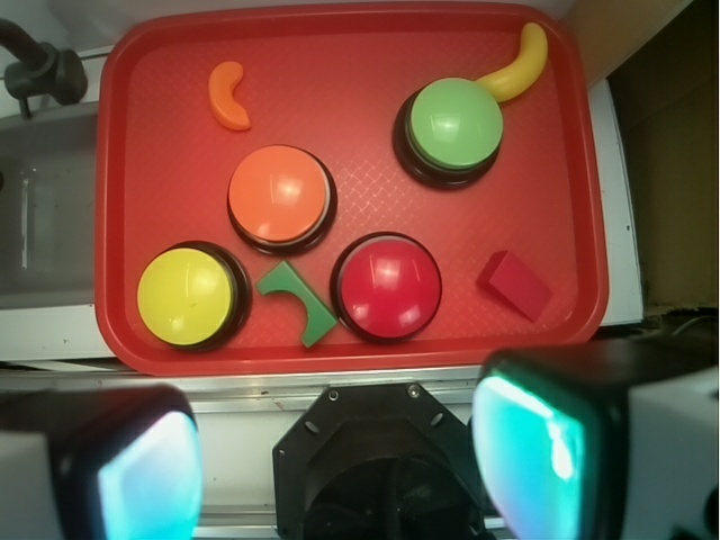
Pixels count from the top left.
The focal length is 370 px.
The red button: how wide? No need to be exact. 81 mm
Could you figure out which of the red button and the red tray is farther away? The red tray
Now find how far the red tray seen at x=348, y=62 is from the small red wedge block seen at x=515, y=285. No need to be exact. 234 mm
